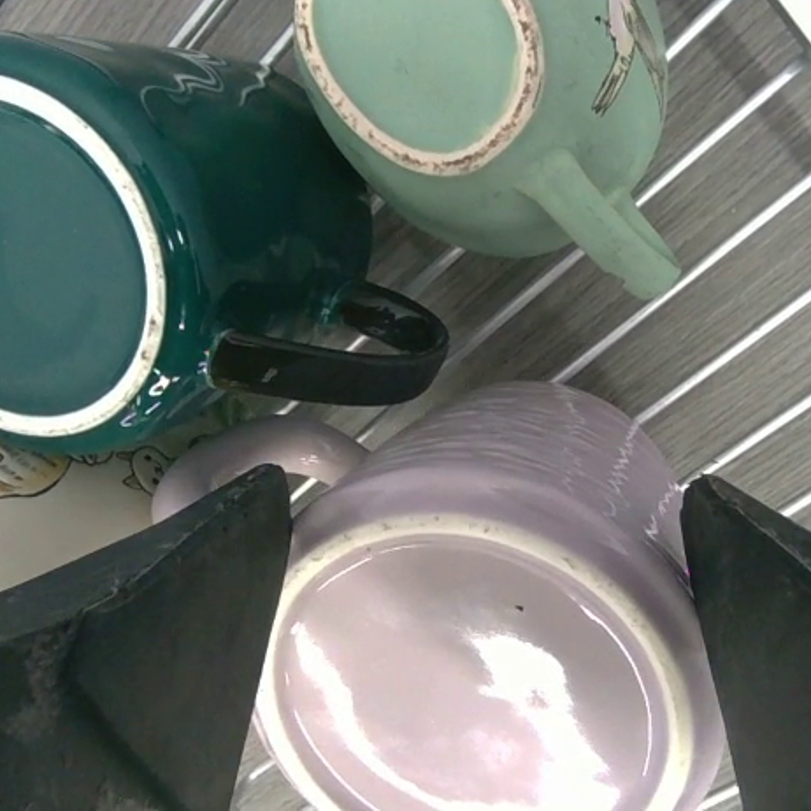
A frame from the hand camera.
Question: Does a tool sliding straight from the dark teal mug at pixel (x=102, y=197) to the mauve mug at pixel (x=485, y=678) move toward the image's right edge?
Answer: yes

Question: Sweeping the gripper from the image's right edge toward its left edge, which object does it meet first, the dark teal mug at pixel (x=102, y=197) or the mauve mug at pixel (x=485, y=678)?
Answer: the mauve mug

